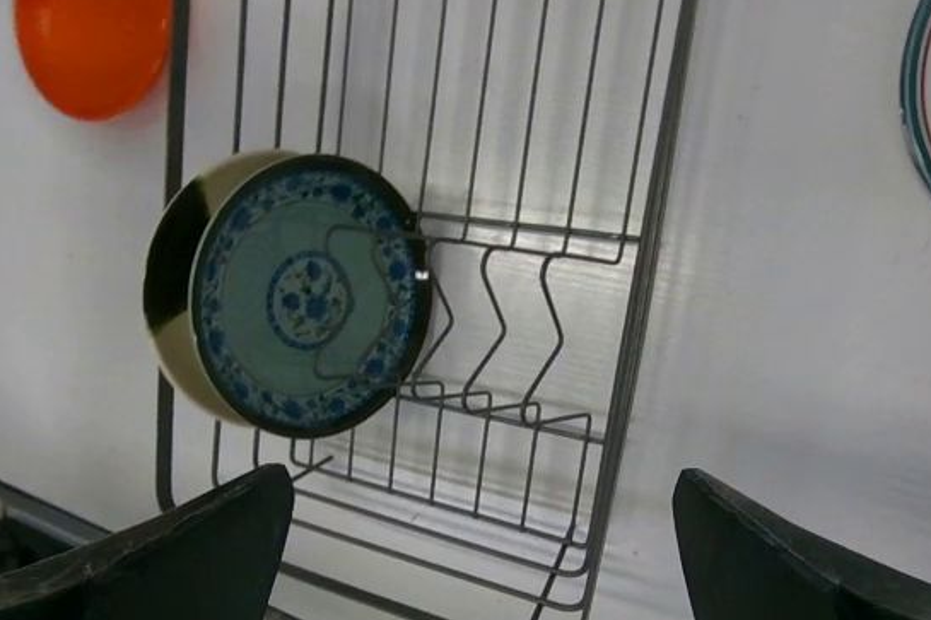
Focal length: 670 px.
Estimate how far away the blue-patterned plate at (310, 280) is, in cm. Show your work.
Real size ≈ 14.7 cm
Opposite edges: (310, 156), (310, 438)
Size in the image = 438 - 156 = 282 px
Distance from the camera = focal length * real size / size in the image = 670 * 14.7 / 282 = 34.9 cm
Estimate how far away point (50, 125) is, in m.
0.519
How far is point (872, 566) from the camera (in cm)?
9.1
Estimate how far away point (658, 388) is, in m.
0.369
